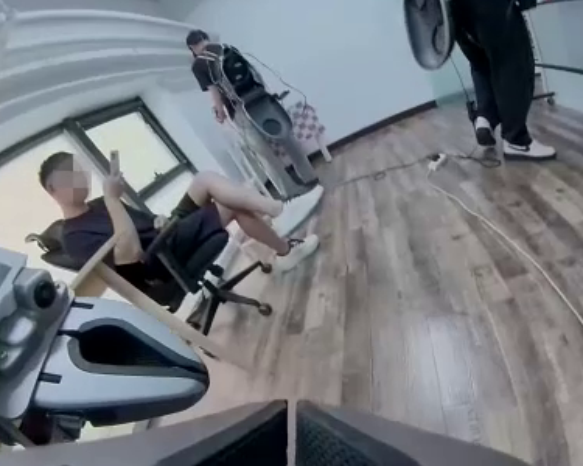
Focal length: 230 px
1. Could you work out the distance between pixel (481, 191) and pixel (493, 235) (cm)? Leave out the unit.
36.4
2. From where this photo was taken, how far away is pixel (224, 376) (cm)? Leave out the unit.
93.3
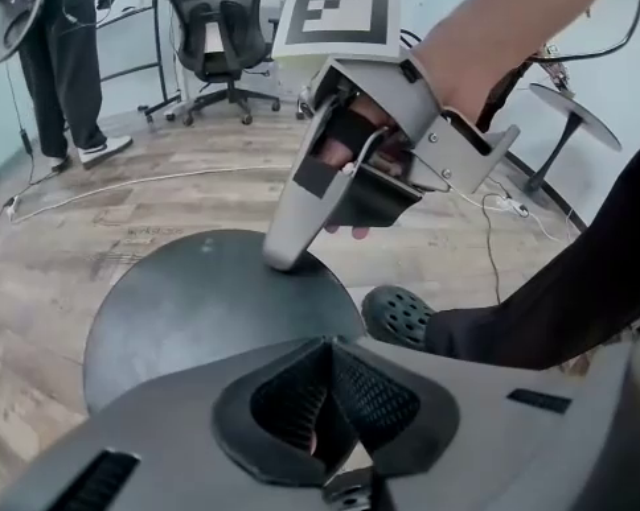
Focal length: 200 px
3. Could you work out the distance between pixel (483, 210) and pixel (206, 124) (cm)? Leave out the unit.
154.3
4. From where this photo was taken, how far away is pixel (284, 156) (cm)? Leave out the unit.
77.3
